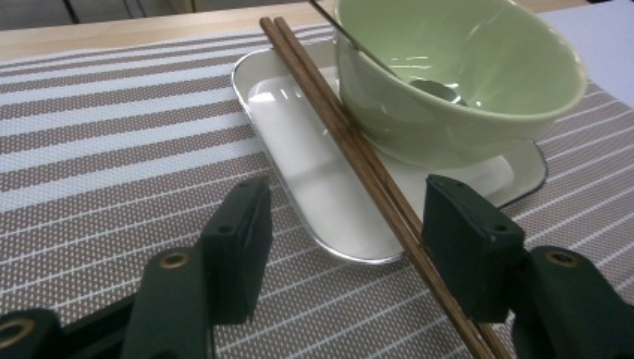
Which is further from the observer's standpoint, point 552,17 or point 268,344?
point 552,17

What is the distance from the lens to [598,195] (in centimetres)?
19.9

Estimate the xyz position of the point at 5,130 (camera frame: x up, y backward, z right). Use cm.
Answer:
(2.5, -16.3, -15.8)

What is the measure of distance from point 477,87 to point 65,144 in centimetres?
23.6

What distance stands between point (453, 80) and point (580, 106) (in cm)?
12.7

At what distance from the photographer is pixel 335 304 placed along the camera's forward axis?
137 mm

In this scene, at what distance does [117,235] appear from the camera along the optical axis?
141mm

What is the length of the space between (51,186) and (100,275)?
5.5 cm

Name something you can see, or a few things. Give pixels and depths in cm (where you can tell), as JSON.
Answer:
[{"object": "white dish", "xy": [314, 180], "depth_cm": 17.1}, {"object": "green bowl", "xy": [455, 83], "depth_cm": 21.1}, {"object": "spoon", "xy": [435, 90]}, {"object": "striped placemat", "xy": [112, 150], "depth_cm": 16.6}]

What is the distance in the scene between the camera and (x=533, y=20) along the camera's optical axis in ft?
0.582

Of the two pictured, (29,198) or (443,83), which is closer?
(29,198)

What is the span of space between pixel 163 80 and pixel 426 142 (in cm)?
16.0

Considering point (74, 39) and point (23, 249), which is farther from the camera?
point (74, 39)

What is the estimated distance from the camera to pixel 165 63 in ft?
0.692

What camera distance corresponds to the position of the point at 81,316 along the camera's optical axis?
118 millimetres

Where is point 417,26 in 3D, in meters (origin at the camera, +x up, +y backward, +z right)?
(0.094, -0.198, 0.062)

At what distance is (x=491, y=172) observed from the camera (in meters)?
0.189

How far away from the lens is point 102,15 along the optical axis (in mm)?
1316
